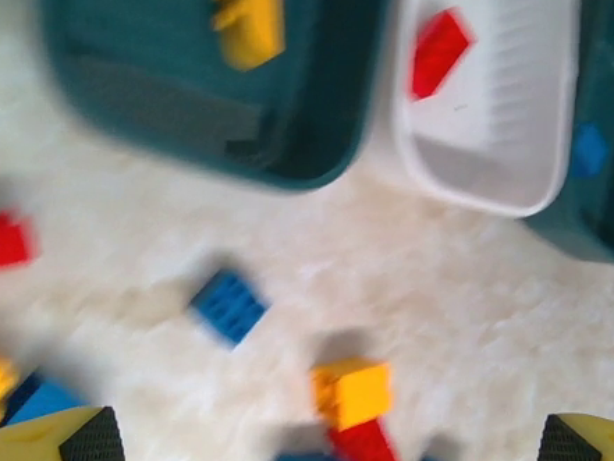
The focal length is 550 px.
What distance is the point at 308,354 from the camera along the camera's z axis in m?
0.351

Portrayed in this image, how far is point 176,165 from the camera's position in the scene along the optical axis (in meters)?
0.307

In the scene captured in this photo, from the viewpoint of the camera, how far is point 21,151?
26.7cm

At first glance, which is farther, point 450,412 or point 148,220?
point 450,412

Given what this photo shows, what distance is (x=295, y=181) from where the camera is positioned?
0.272m

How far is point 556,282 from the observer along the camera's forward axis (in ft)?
1.628

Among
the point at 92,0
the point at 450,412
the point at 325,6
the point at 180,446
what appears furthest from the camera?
the point at 450,412

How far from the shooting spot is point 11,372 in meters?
0.262

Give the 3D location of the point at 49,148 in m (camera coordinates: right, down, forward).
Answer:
(-0.127, -0.040, 0.274)

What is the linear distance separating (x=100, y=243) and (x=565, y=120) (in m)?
0.328

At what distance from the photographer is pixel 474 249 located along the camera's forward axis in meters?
0.436

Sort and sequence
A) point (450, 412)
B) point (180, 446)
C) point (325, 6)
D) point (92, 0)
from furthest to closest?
point (450, 412)
point (325, 6)
point (180, 446)
point (92, 0)

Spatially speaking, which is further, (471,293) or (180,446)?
(471,293)

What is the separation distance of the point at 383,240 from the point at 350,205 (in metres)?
0.038

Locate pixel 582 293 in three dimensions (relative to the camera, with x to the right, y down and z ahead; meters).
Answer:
(0.267, 0.061, 0.519)

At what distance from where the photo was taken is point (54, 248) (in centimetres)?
27.4

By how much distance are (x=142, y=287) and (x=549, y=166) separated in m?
0.292

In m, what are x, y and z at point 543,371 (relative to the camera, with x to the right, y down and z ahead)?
(0.214, 0.127, 0.485)

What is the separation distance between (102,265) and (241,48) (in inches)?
5.53

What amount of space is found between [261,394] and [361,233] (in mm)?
125

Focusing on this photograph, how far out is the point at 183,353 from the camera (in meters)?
0.307

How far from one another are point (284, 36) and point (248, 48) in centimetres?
4.6
